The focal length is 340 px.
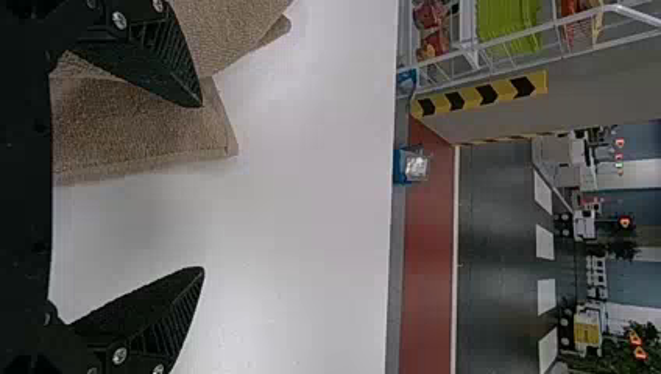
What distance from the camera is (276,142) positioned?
314 millimetres

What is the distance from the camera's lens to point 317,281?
1.129ft

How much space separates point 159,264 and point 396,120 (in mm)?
2039

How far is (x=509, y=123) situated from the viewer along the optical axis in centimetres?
231.5

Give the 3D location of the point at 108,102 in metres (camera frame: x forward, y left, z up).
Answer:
(0.208, 0.141, 0.052)

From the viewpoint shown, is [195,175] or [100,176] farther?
[195,175]

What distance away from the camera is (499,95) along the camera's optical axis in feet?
6.439

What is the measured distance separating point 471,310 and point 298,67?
10.711 feet

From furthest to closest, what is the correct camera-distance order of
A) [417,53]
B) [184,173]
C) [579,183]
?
[579,183] → [417,53] → [184,173]

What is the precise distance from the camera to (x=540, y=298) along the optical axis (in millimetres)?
5507

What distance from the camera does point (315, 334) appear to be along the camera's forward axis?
0.338 m

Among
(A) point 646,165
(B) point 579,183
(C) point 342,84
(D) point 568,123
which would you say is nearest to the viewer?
(C) point 342,84

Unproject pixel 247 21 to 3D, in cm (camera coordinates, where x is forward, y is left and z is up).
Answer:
(27.0, 7.1, 13.2)

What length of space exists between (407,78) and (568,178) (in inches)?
269.72

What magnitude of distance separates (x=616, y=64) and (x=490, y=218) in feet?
7.585

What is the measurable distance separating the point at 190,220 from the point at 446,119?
2335mm

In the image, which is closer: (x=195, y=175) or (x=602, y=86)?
(x=195, y=175)

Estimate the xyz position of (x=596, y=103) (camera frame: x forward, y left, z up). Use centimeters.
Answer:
(193.8, -150.7, 47.4)

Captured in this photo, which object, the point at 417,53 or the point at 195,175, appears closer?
the point at 195,175

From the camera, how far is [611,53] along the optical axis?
1600mm

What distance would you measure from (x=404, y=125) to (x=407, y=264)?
900mm

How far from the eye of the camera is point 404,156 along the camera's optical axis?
2001 millimetres

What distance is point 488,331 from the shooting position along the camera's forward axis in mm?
3413
